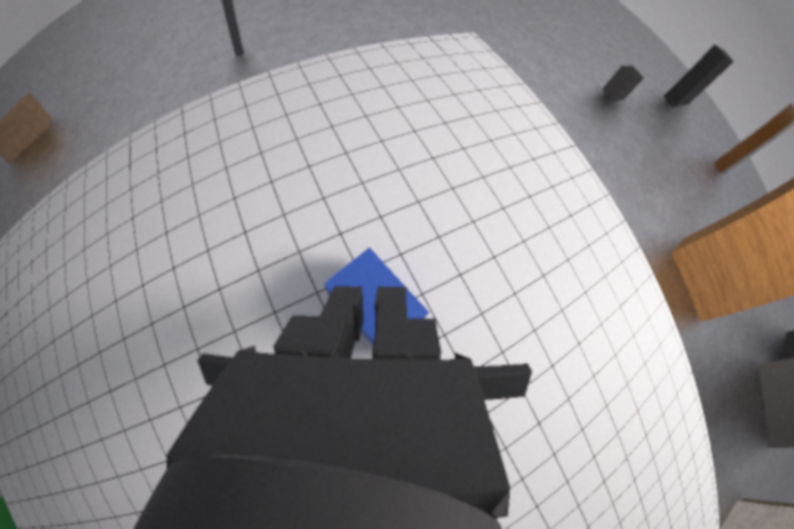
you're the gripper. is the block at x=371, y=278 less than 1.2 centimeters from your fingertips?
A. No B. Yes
A
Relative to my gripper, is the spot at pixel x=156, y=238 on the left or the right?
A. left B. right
A
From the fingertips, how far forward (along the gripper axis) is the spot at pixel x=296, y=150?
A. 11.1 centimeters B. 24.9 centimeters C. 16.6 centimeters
A
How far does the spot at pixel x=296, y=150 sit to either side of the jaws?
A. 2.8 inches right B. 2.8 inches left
B
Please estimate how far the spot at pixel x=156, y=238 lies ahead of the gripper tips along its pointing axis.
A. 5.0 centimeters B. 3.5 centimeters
A
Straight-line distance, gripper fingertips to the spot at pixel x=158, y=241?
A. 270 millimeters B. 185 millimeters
B
